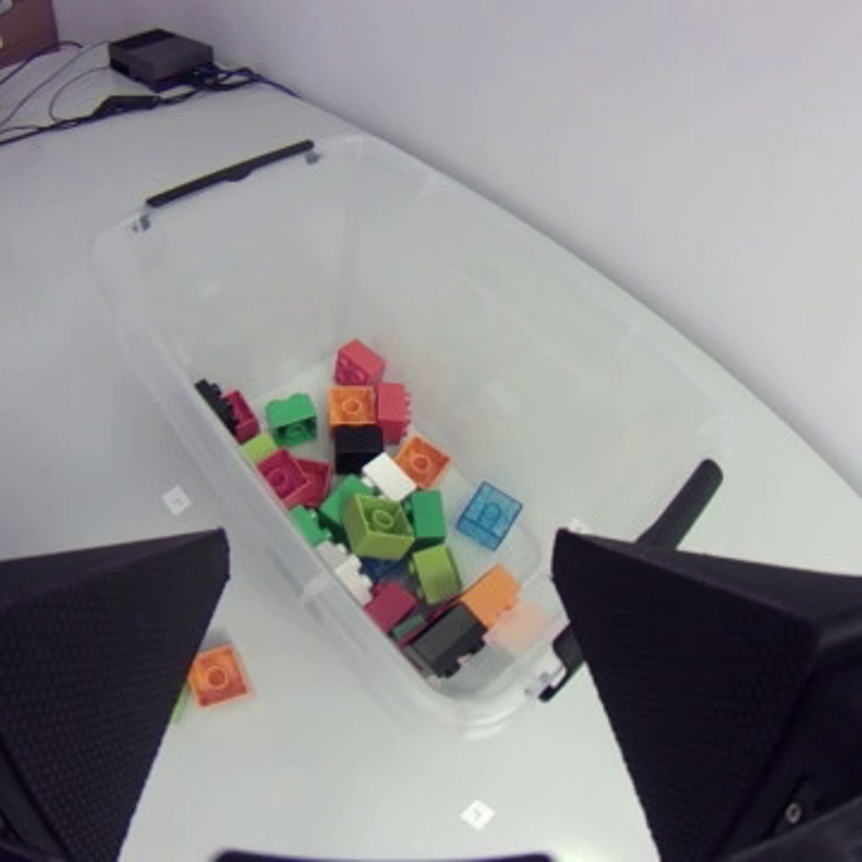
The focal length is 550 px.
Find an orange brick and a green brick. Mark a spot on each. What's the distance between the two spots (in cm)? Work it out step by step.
Orange brick: pixel (422, 458), depth: about 36.3 cm
Green brick: pixel (379, 530), depth: about 30.7 cm
Difference across the image: about 4.5 cm
Depth difference = 36.3 - 30.7 = 5.6 cm
Distance = sqrt(difference across the image^2 + depth difference^2) = sqrt(4.5^2 + 5.6^2) = 7.2 cm
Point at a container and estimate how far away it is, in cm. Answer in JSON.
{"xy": [314, 255], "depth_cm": 35.0}
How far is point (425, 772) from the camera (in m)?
0.27
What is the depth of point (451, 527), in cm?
35.7
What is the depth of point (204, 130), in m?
0.65
